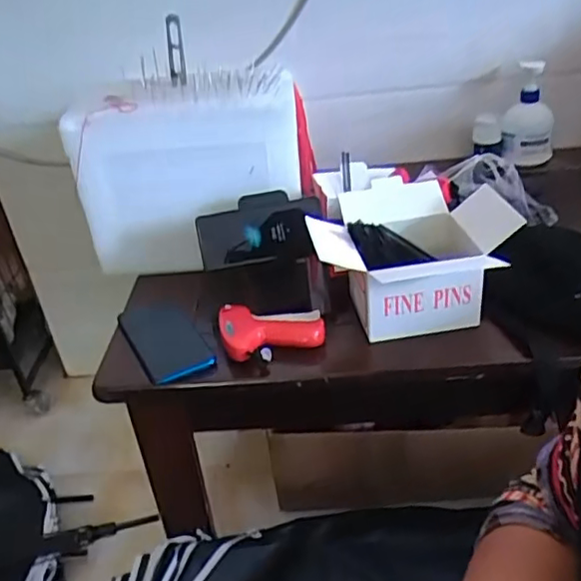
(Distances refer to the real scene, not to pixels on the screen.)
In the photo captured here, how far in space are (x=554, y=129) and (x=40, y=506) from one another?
3.424ft

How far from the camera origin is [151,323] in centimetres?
77.9

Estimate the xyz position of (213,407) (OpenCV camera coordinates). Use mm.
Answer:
(-90, 137, 719)

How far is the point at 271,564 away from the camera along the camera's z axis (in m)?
0.807

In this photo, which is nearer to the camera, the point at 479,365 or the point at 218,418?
the point at 479,365

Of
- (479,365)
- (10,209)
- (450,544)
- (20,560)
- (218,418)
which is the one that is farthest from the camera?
(10,209)

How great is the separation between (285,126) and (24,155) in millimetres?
613

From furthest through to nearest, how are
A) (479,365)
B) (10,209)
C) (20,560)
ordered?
1. (10,209)
2. (20,560)
3. (479,365)

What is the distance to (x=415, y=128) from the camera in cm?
116.8

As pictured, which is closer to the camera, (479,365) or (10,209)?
(479,365)

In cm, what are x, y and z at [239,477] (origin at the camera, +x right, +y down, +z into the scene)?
(-10.1, 36.9, 121.8)

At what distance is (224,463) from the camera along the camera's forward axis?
46.60 inches

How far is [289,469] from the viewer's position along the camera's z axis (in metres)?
0.990

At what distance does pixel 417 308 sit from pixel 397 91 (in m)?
0.540

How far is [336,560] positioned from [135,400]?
13.43 inches

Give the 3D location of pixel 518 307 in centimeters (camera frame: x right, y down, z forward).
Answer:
(25.1, 1.9, 67.9)

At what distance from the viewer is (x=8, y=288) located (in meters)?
1.391

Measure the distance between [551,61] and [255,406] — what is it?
0.668 metres

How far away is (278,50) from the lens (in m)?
0.834

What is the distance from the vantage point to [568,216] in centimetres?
103.1

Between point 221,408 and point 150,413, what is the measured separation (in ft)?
0.274

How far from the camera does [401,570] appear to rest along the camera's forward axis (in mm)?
781
